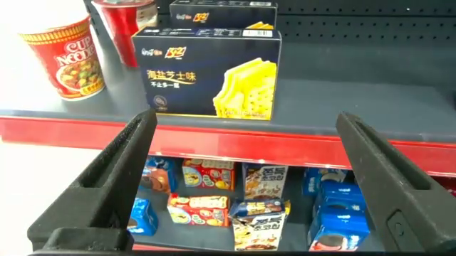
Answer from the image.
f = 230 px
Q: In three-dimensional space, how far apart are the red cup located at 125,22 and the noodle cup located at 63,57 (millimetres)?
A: Approximately 125 millimetres.
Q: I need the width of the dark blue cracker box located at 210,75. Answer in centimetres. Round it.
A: Roughly 11 centimetres.
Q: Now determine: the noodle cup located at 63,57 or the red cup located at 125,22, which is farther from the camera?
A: The farther one is the red cup.
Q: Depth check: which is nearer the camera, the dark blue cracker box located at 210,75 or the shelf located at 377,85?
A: Should be the dark blue cracker box.
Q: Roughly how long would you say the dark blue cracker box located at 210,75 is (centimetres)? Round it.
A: I'd say 17 centimetres.
